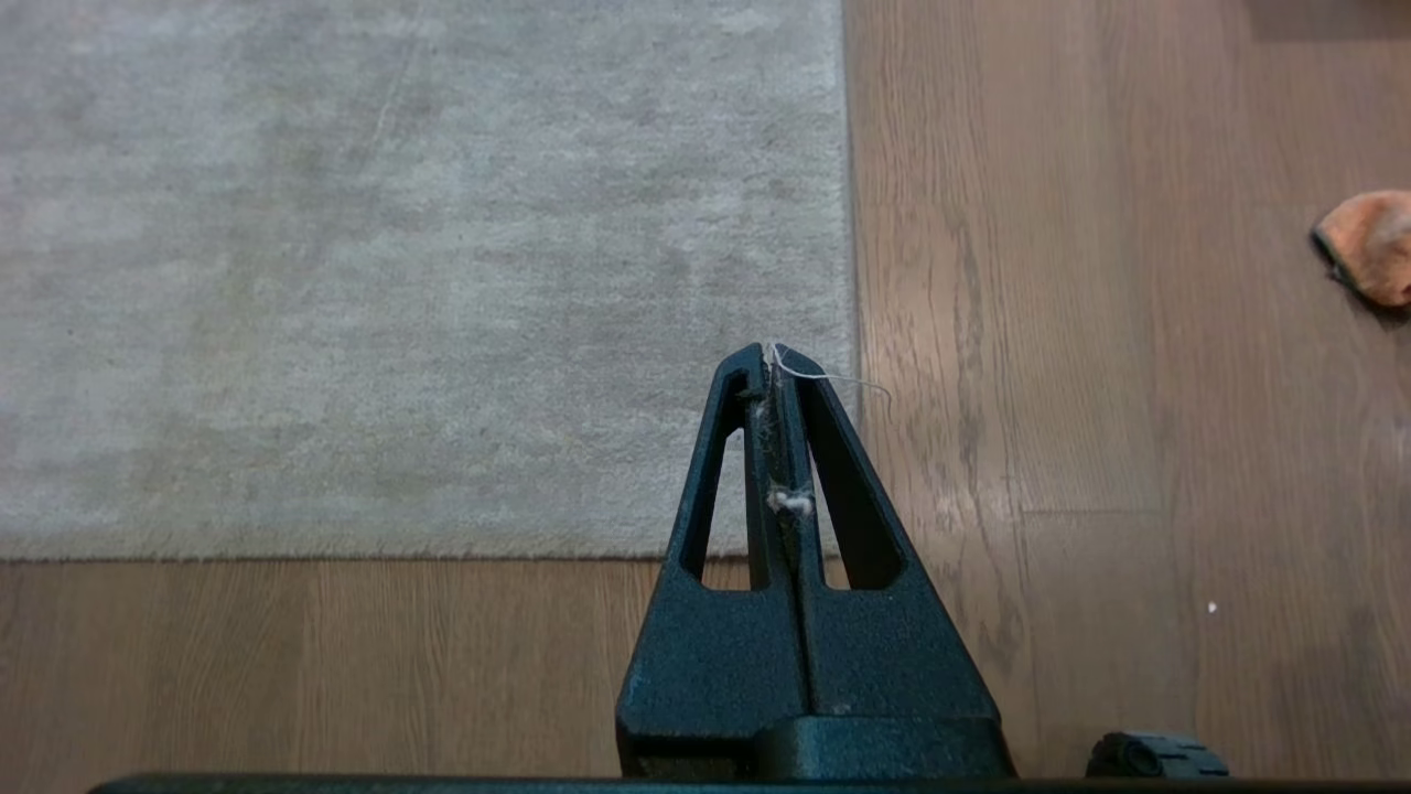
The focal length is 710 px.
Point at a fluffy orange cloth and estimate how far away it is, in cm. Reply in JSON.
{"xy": [1364, 229], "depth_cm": 65.4}
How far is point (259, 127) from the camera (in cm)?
72.4
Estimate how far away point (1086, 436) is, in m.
0.652
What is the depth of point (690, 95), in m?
0.725
